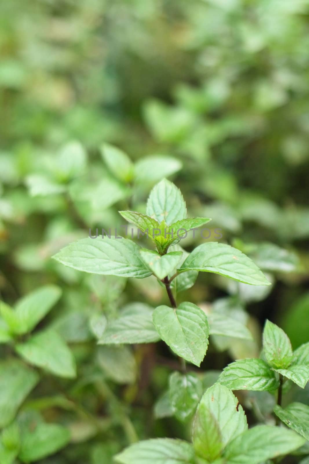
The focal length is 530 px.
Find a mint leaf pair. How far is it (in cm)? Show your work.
Pixel: (165, 216)
Edge pixels: (119, 211), (204, 224)
Size in the image = sqrt((204 - 119)^2 + (224 - 211)^2) = 86 px
Real size: about 3.8 cm
Depth = focal length * real size / size in the image = 530 * 3.8 / 86 = 23.4 cm
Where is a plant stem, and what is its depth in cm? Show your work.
Pixel: (279, 396)
Edge pixels: (277, 425), (281, 374)
Size in the image = sqrt((281 - 277)^2 + (425 - 374)^2) = 51 px
Real size: about 2.2 cm
Depth = focal length * real size / size in the image = 530 * 2.2 / 51 = 22.9 cm
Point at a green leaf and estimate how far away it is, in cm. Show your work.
Pixel: (104, 257)
Edge pixels: (54, 255), (143, 262)
Size in the image = sqrt((143 - 54)^2 + (262 - 255)^2) = 89 px
Real size: about 3.7 cm
Depth = focal length * real size / size in the image = 530 * 3.7 / 89 = 22.0 cm
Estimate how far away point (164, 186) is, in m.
0.237
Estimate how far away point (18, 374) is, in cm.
27.1
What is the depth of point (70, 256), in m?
0.212
